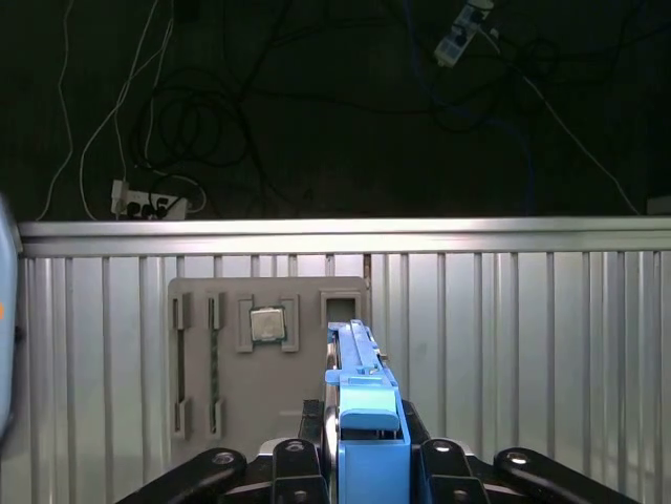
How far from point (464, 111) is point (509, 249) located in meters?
0.978

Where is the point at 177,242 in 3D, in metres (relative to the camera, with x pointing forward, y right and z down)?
(0.440, -0.168, -0.017)

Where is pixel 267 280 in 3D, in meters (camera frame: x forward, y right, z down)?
(0.433, -0.071, 0.024)

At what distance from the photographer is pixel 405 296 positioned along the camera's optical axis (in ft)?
1.466

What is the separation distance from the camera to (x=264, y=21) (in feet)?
4.145

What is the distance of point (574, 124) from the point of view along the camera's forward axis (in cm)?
129.9

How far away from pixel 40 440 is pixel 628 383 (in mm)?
641

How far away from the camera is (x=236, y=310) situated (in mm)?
424

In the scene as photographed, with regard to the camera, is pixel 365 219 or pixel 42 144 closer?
pixel 365 219

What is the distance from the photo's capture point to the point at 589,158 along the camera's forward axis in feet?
4.280

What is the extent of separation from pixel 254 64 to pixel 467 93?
666mm

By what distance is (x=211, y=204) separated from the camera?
127.2 centimetres

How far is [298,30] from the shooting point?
126.5cm

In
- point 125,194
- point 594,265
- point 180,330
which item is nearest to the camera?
point 180,330

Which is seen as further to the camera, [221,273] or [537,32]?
[537,32]

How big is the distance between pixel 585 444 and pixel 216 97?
4.112 ft

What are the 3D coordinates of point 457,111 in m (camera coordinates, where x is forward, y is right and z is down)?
(1.288, 0.381, -0.454)

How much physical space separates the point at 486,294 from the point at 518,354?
74 millimetres

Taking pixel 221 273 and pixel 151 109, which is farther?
pixel 151 109

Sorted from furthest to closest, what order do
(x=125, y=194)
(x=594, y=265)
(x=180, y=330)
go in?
(x=125, y=194), (x=594, y=265), (x=180, y=330)

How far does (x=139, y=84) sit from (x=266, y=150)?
44.3cm

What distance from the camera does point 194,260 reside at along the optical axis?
440 mm

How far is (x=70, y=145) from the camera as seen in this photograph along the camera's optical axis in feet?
4.162
